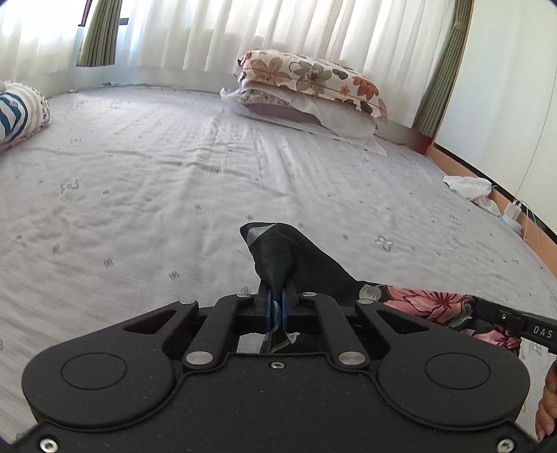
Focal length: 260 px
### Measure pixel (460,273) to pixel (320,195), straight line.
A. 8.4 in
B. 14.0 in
B. 14.0 in

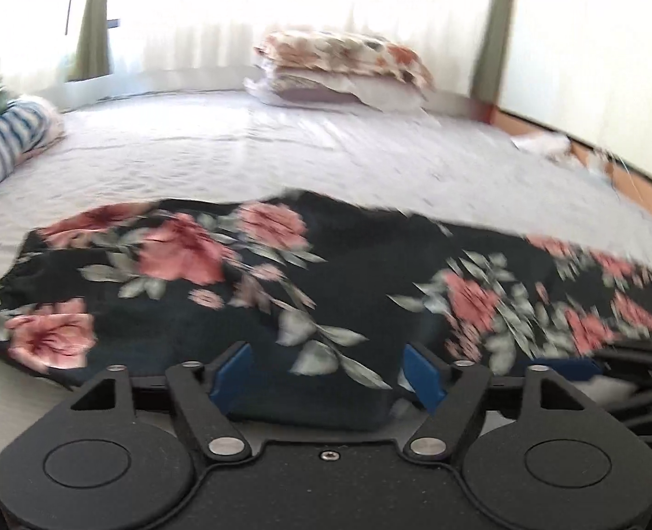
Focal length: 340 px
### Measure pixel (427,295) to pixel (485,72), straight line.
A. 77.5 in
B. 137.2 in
A. 77.5 in

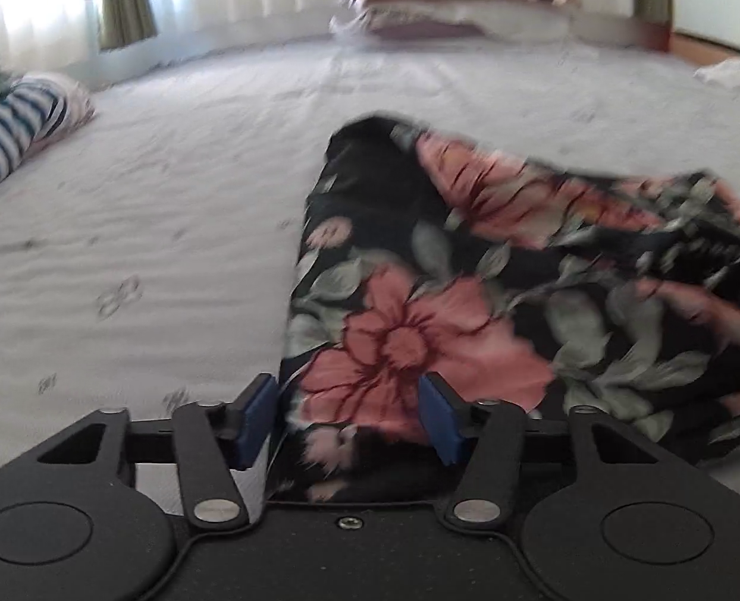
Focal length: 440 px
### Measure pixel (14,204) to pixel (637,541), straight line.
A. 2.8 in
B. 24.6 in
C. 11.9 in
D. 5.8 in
B. 24.6 in

